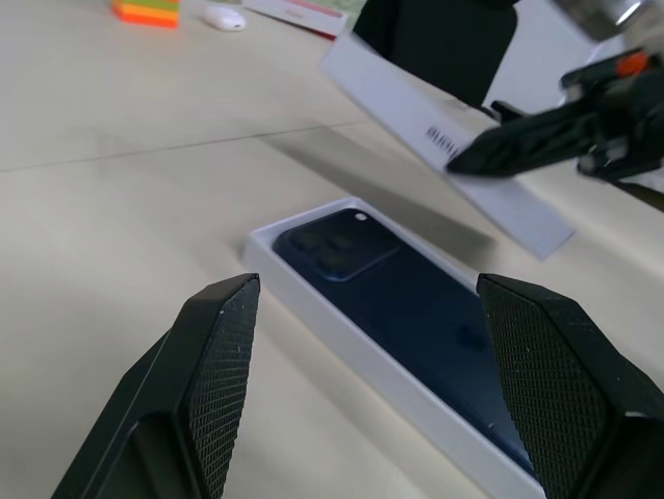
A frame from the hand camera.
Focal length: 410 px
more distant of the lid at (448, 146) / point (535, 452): The lid at (448, 146)
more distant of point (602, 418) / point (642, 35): Point (642, 35)
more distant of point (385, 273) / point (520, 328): Point (385, 273)
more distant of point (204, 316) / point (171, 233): Point (171, 233)
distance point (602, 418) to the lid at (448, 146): 20.0cm
